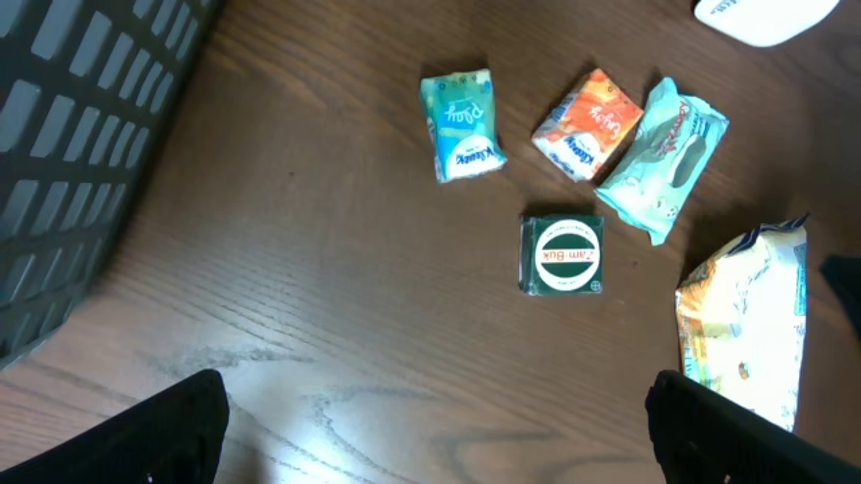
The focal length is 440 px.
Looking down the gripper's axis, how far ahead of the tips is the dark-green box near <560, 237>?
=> 23.6 centimeters.
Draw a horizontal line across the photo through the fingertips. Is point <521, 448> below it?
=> Yes.
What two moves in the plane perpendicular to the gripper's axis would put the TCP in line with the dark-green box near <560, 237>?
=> 9.8 centimeters right and 7.3 centimeters down.
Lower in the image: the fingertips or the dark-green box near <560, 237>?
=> The fingertips.
